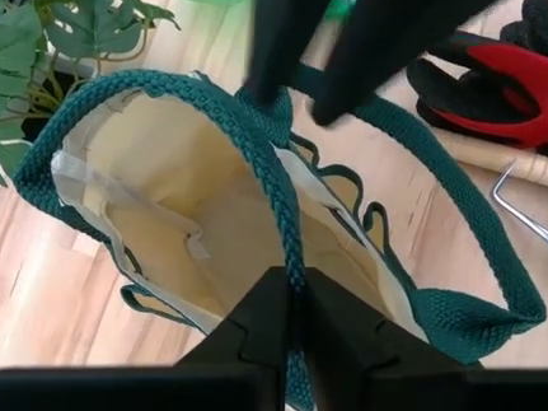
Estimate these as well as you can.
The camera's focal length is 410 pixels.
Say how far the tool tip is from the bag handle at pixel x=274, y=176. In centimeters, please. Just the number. 3.2
